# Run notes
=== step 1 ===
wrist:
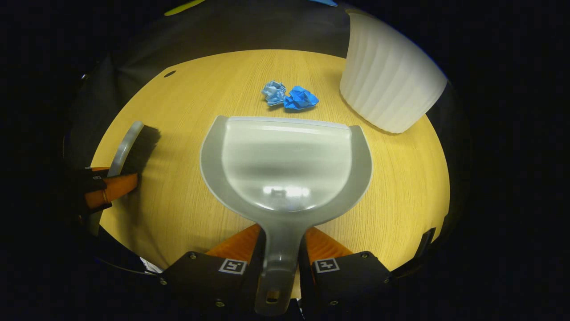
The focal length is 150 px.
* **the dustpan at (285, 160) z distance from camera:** 168 millimeters
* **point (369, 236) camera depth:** 152 millimeters
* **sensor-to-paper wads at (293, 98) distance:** 195 millimeters
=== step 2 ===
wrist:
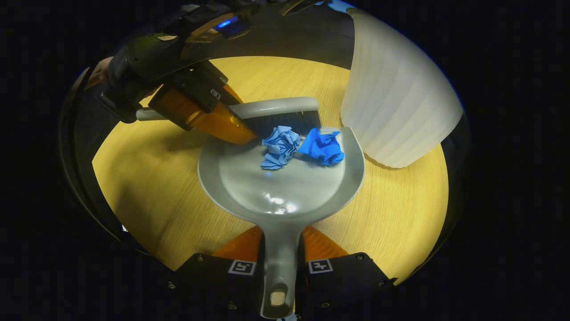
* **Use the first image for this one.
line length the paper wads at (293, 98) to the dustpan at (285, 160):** 116 millimeters
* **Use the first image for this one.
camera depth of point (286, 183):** 161 millimeters
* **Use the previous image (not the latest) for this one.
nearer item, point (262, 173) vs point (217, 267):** point (217, 267)
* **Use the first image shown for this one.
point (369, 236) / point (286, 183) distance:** 138 millimeters
